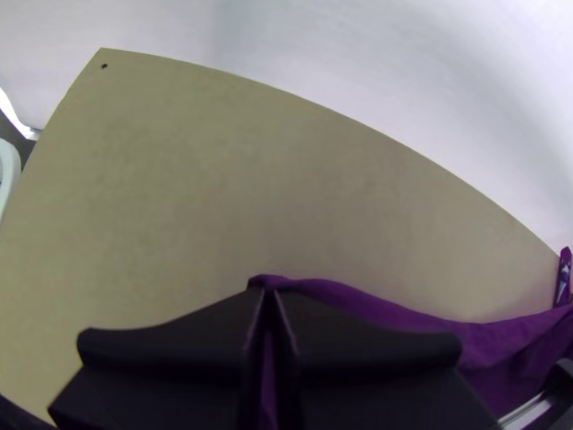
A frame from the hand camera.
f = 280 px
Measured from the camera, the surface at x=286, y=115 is 241 millimeters away.
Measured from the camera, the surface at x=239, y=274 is 193 millimeters away.
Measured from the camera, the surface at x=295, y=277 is 205 millimeters away.
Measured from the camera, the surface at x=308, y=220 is 221 millimeters away.
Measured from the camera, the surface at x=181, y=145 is 204 millimeters away.
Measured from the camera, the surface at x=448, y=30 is 181 millimeters away.
